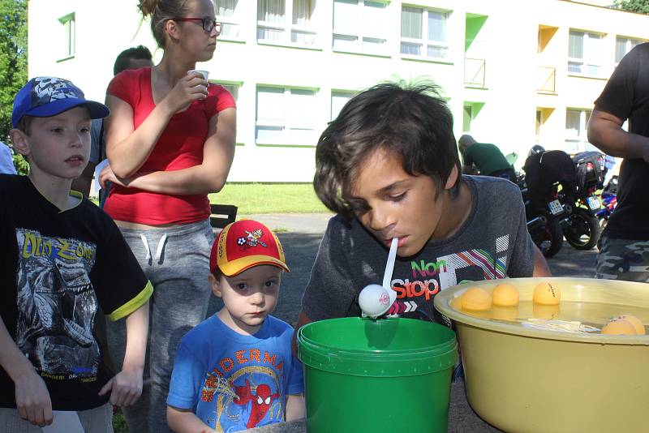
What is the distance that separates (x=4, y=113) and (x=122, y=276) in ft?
90.3

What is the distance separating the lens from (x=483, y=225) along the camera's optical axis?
1.86 metres

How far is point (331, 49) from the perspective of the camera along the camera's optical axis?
61.2 ft

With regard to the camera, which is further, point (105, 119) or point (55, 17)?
point (55, 17)

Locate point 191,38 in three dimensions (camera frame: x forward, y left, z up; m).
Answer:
(2.46, 0.50, 0.66)

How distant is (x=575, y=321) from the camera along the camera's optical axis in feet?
4.24

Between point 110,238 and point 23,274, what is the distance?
282mm

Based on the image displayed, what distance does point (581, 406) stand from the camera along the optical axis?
103 centimetres

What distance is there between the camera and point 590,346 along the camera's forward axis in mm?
985

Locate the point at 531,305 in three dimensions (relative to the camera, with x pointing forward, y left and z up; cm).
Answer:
(143, -45, -19)

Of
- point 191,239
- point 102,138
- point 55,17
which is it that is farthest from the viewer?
point 55,17

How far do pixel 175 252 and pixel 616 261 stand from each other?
5.39 ft

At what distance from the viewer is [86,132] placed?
80.8 inches

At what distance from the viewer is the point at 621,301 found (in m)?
1.45

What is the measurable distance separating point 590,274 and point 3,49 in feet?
100

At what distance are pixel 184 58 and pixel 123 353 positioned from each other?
3.69 ft

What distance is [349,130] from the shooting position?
156cm

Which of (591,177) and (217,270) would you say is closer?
(217,270)

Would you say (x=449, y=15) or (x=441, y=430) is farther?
(x=449, y=15)

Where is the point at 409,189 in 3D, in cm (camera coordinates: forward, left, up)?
(153, -20, 6)

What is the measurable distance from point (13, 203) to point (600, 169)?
743 cm

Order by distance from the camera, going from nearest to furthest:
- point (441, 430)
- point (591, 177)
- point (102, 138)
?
point (441, 430) → point (102, 138) → point (591, 177)

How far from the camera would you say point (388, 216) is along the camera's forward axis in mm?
1501
